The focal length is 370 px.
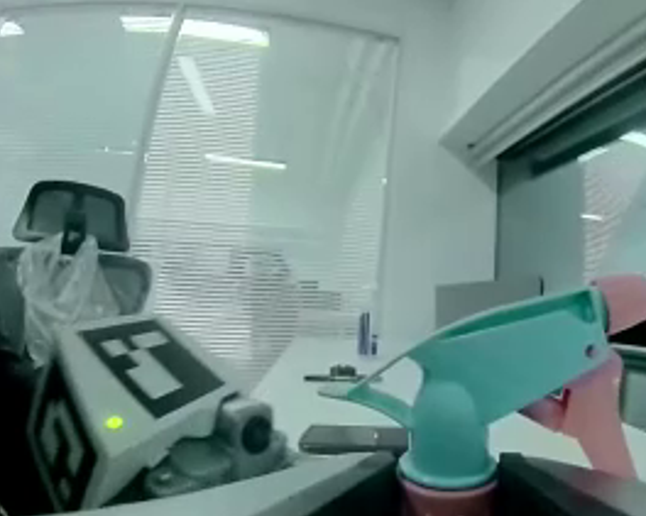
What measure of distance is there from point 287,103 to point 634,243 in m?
1.610

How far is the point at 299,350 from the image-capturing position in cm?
123.8

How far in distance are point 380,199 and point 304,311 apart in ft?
2.043

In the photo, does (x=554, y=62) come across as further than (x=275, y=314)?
No

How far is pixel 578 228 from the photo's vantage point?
4.120 feet

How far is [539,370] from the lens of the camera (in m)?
0.087

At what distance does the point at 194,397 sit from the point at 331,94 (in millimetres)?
1805

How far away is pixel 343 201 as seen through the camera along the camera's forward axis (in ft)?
5.678

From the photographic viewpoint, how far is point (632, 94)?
0.936 metres

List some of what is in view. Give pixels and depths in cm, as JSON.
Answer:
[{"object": "pink collar", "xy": [449, 514], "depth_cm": 8.1}]

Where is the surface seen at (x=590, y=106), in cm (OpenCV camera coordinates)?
(97.7, -61.4, 111.2)

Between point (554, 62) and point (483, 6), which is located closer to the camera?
point (554, 62)

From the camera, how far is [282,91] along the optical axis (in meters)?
1.761

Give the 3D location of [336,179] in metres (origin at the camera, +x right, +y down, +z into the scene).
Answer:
(0.054, -0.362, 1.736)

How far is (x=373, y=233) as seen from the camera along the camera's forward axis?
1720 millimetres

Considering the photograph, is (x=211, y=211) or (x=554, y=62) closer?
(x=554, y=62)

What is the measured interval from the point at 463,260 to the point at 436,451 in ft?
5.746

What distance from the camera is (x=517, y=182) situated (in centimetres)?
163.5
